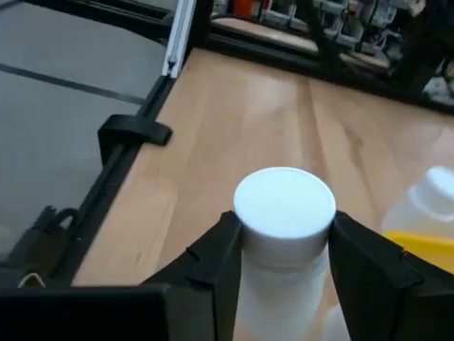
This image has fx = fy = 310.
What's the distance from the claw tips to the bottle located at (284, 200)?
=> 0.9 cm
